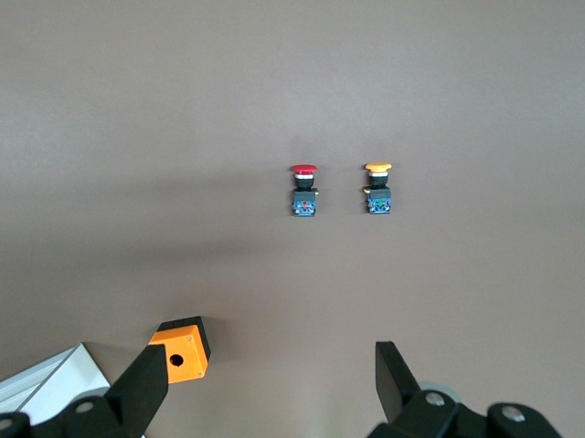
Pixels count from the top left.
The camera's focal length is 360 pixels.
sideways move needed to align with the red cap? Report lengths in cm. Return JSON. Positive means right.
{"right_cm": 2.6}
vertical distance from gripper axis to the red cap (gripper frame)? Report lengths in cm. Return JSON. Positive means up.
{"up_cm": 9.3}
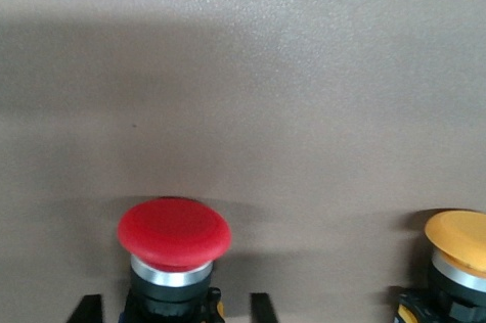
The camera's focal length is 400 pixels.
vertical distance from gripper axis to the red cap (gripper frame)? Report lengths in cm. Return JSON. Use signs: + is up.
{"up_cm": 4.1}
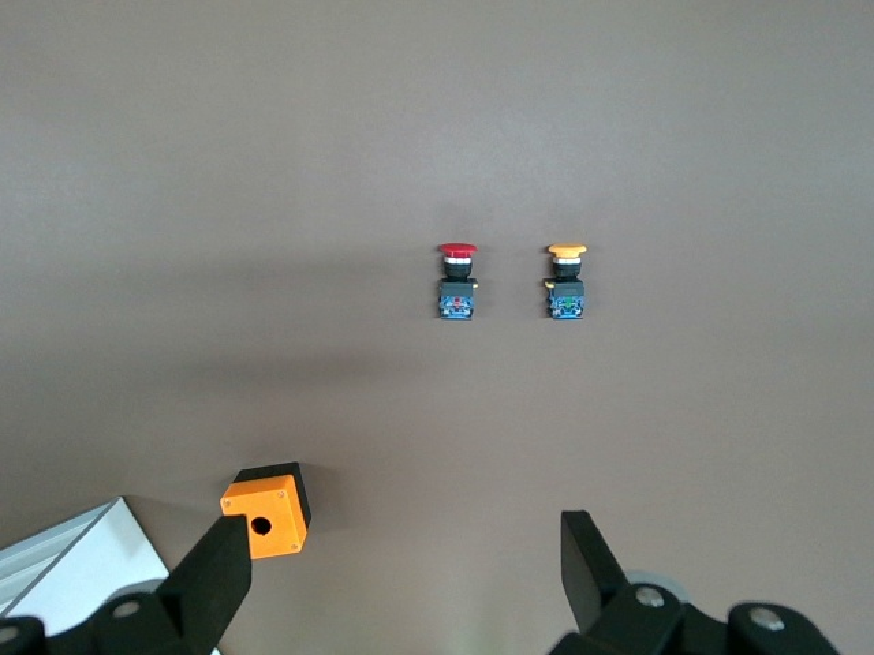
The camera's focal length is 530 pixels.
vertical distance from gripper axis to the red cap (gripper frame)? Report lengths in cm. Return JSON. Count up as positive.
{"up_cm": 9.5}
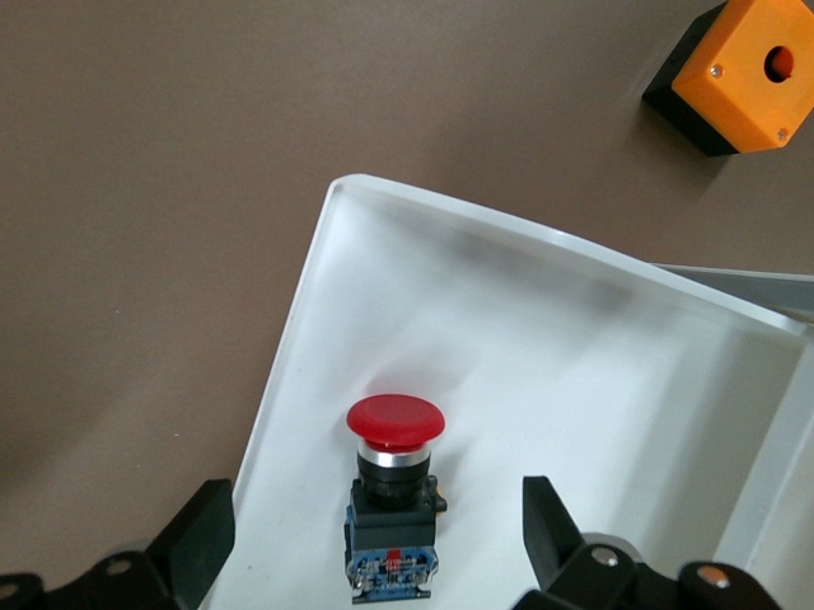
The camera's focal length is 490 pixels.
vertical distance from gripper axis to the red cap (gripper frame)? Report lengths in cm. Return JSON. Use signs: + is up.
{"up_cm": 1.3}
